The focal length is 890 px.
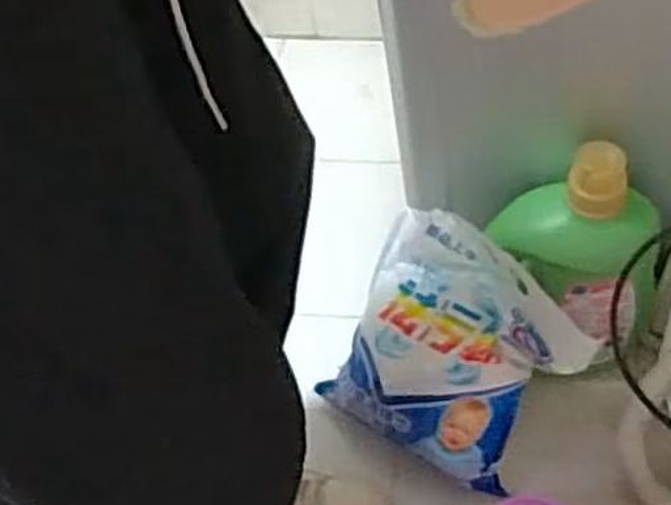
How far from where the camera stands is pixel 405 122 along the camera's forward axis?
1.014 metres

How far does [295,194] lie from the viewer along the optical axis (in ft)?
2.447

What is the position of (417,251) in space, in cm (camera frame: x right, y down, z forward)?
(9.8, 0.0, 104.9)

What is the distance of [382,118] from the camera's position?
1543 millimetres

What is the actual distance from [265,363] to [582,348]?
0.456 meters

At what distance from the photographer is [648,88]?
2.913 ft

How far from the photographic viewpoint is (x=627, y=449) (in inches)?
38.72

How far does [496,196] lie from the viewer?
101.7cm

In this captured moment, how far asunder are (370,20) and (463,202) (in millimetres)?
659

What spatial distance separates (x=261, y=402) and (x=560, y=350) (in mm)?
465

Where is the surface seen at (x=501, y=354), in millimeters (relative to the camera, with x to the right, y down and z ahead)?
(188, 115, 986)

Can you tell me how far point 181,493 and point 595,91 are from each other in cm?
61.3

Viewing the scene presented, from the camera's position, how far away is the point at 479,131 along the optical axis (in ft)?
3.255

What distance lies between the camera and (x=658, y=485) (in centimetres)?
99.6

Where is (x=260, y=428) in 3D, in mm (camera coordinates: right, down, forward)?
(-46, 110, 556)

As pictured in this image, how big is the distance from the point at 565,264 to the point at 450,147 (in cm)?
18.4

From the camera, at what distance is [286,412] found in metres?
0.575
